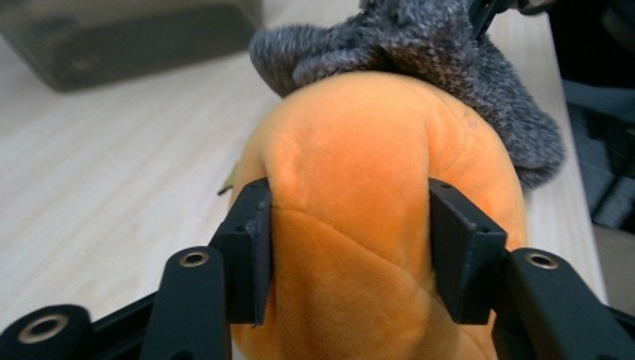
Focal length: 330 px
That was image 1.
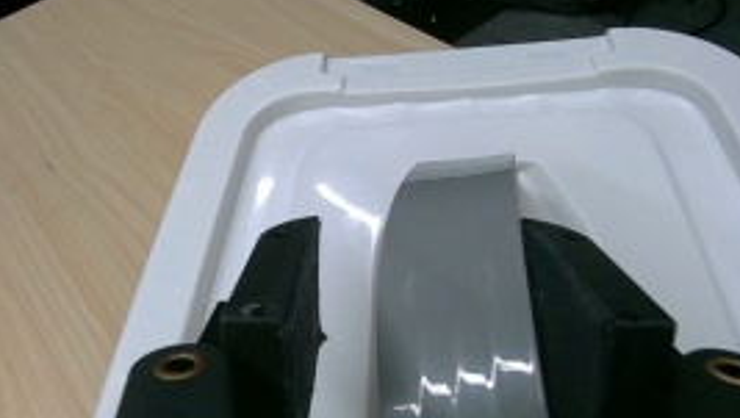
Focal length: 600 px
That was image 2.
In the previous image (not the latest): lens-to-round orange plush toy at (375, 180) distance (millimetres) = 88
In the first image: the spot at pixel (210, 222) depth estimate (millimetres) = 197
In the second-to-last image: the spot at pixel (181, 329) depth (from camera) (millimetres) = 48
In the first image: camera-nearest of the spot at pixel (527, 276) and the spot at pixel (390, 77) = spot at pixel (527, 276)
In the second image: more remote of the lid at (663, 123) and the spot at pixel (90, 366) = spot at pixel (90, 366)
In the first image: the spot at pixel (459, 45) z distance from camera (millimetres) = 128
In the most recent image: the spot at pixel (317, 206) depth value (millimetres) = 170
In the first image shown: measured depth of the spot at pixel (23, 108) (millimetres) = 264
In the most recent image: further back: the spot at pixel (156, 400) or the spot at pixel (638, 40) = spot at pixel (638, 40)
